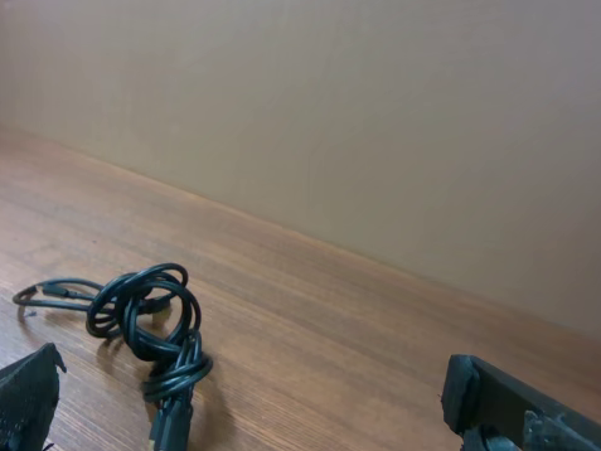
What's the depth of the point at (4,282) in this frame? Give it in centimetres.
37.4
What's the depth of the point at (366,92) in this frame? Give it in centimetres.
57.8
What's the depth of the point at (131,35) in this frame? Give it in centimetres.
66.1
